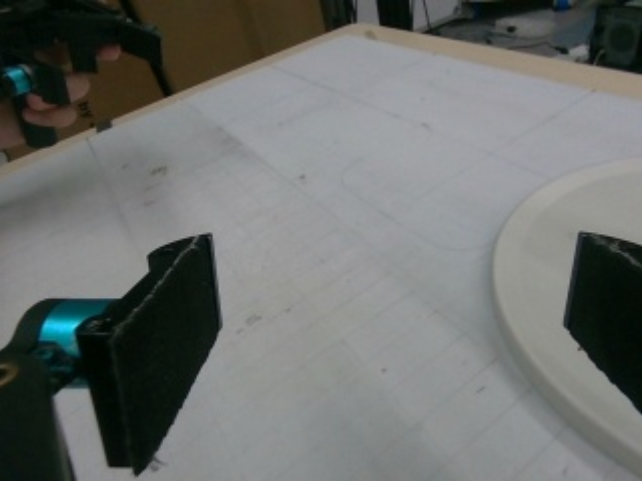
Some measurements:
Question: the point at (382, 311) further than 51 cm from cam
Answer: No

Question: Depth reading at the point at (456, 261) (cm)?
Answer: About 24.7 cm

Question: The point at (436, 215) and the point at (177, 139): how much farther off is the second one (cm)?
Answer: About 19.9 cm

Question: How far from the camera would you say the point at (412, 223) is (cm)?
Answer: About 28.2 cm

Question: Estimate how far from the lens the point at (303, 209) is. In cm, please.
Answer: About 32.3 cm

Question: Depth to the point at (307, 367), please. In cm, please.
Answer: About 21.8 cm

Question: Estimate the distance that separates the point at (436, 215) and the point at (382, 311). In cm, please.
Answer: About 8.5 cm

